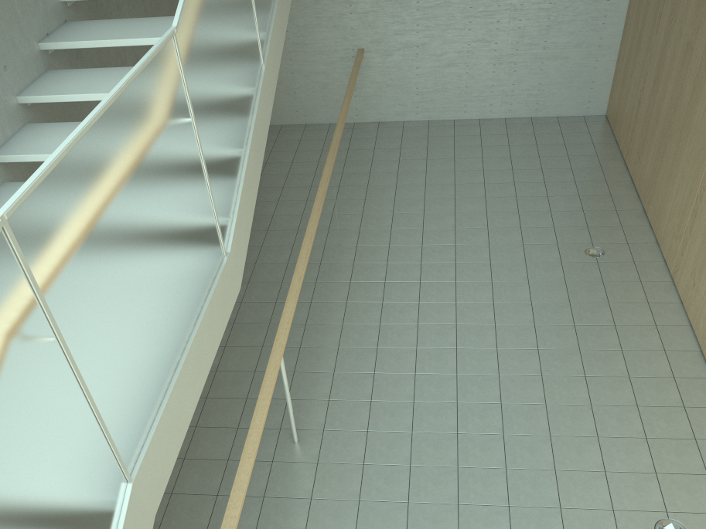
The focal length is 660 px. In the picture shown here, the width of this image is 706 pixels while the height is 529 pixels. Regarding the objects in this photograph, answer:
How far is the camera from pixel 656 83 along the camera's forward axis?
713 centimetres

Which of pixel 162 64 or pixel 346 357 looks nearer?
pixel 162 64

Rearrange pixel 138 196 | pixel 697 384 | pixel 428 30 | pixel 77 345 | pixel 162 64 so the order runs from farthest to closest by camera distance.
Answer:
pixel 428 30 > pixel 697 384 > pixel 162 64 > pixel 138 196 > pixel 77 345

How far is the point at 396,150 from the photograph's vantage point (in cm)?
871

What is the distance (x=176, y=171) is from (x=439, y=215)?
4.63m

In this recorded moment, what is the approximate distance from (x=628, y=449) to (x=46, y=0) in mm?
4933

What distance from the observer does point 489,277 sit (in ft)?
20.4

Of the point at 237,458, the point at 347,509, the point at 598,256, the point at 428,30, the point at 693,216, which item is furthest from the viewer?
the point at 428,30

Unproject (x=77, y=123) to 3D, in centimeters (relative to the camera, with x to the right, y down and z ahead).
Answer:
(-173, -84, 456)

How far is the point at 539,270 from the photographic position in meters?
6.26

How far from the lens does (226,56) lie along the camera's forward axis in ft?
12.3

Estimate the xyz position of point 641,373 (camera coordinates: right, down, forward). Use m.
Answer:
(2.19, 0.80, 4.98)

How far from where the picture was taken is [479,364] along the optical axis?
5.19m

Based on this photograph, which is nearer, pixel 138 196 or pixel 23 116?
pixel 138 196

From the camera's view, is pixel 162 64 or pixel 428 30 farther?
pixel 428 30

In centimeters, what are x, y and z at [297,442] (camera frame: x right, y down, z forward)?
(-40, 124, 457)

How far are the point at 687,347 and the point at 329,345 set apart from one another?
2839mm

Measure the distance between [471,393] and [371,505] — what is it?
1295 millimetres

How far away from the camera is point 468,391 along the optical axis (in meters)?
4.92

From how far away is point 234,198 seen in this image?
376 centimetres

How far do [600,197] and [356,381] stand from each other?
375 centimetres

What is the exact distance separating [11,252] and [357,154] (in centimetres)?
712

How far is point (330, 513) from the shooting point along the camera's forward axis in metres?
4.01
